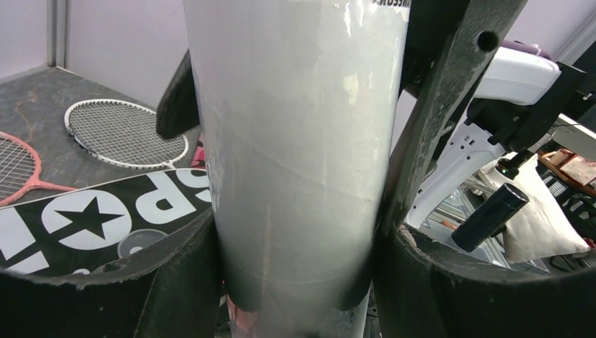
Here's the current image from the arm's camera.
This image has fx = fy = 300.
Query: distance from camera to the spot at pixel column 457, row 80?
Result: 11.3cm, roughly.
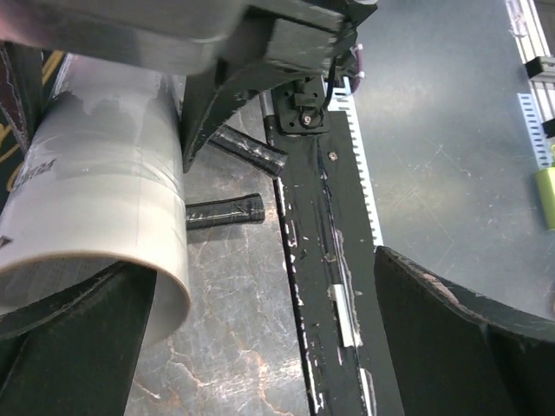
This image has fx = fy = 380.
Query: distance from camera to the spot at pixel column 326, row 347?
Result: 41.4cm, roughly.
